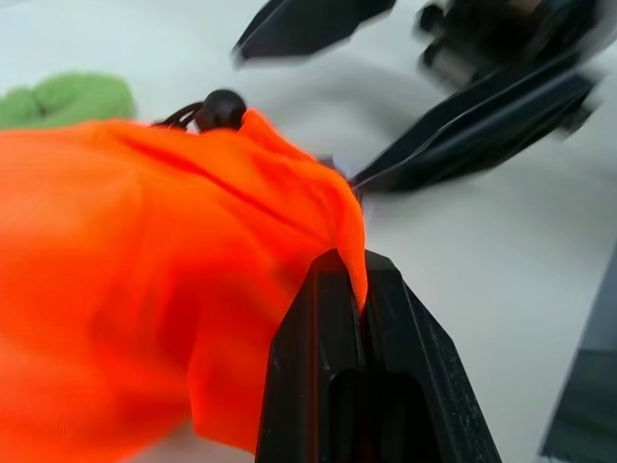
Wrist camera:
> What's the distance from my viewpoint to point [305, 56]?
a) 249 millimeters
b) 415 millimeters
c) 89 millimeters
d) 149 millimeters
d
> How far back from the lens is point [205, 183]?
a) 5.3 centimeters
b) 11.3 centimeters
b
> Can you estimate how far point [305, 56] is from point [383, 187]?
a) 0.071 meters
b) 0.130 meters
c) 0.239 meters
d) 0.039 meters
a
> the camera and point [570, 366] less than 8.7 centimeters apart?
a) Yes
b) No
b
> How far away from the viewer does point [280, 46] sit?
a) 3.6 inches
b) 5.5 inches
b
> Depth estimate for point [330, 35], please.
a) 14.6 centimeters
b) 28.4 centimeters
a
